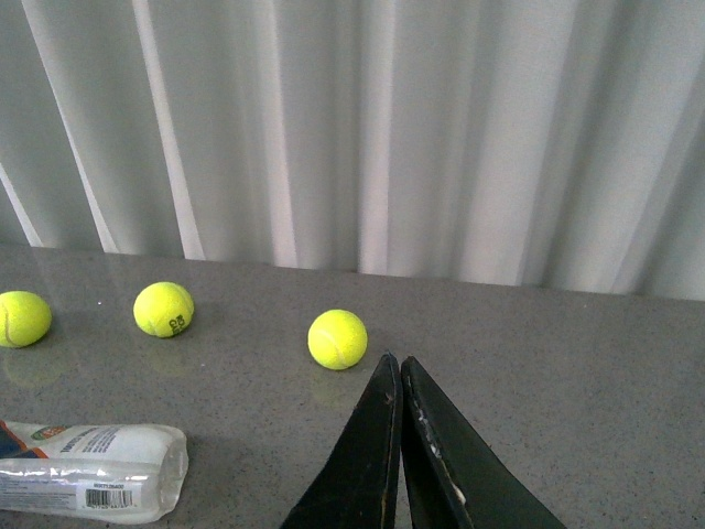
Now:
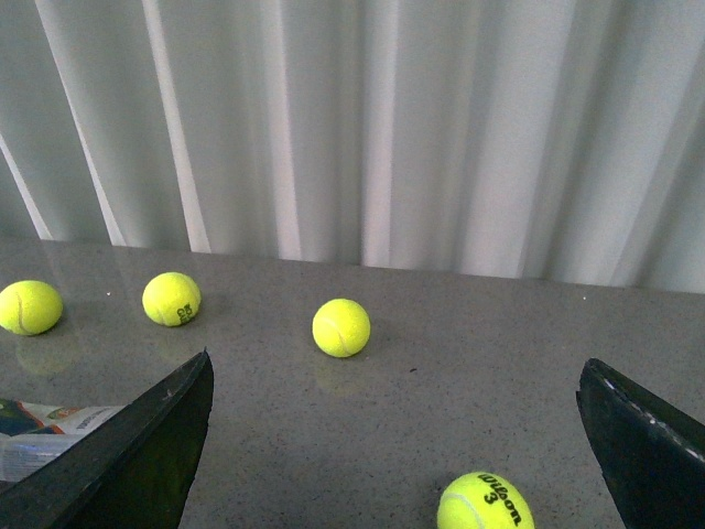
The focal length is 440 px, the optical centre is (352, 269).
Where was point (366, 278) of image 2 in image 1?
[363, 286]
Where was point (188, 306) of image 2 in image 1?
[181, 317]
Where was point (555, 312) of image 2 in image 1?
[556, 321]
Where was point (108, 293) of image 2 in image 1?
[99, 303]
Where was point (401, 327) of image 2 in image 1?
[399, 338]
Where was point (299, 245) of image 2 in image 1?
[294, 251]
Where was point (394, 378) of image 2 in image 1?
hidden
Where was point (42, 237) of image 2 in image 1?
[32, 244]
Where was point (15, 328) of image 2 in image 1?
[2, 341]
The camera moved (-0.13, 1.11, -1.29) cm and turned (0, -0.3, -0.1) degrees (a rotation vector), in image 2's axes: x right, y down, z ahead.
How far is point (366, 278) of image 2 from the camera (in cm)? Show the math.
Match in image 1: (363, 286)
Lens distortion: small
With the camera's turn undone = (363, 286) rotated by (0, 0.3, 0.1) degrees = (365, 286)
Shift in y = 286 - 278 = 8 px, too small to triangulate
Estimated depth ≈ 68.8 cm
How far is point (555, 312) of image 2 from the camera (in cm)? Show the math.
Match in image 1: (556, 321)
Lens distortion: small
With the camera's turn undone = (556, 321) rotated by (0, 0.3, 0.1) degrees = (559, 321)
Shift in y = 321 - 312 = 9 px, too small to triangulate
Estimated depth ≈ 61.5 cm
